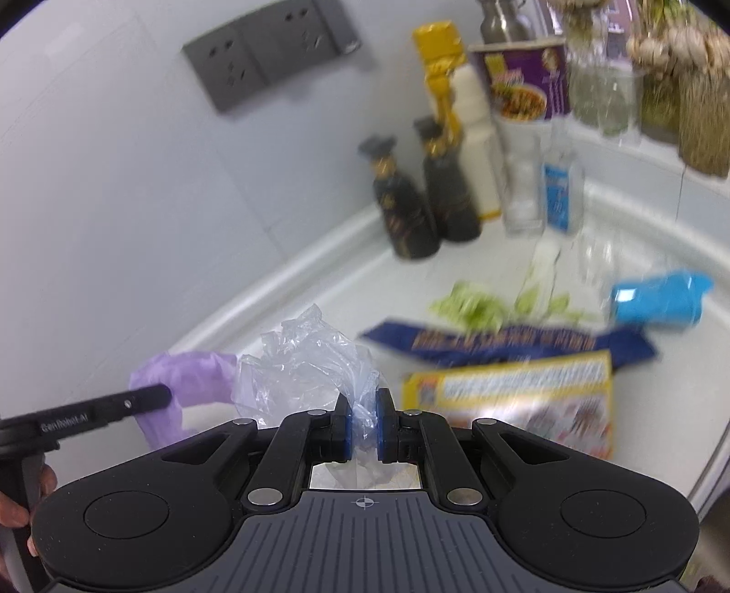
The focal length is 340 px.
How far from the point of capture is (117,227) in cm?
28.5

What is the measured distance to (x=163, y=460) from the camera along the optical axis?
6.1 cm

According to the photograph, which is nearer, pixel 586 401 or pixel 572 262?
pixel 586 401

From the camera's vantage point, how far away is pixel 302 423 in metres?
0.09

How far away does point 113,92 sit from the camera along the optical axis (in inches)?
8.31

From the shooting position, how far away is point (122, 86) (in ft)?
0.70

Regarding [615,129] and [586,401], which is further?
[615,129]

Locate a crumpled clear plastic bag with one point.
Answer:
(300, 360)

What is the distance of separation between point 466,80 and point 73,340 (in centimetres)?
55.0

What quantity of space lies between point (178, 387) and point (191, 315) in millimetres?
167

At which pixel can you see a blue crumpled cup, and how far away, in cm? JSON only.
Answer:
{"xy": [656, 299], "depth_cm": 20.9}

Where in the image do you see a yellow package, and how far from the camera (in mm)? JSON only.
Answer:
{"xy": [510, 402], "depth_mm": 217}

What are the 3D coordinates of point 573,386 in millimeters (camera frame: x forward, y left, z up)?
(199, -139, -46)

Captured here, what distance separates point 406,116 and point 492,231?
0.18m

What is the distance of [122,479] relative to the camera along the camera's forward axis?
0.05 meters

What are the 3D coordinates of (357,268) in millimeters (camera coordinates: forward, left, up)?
(445, 13, 65)

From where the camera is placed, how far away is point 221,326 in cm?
39.3

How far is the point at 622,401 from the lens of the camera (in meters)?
0.21

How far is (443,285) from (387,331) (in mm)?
99

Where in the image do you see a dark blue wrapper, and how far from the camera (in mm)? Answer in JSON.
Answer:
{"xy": [501, 341], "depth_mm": 255}
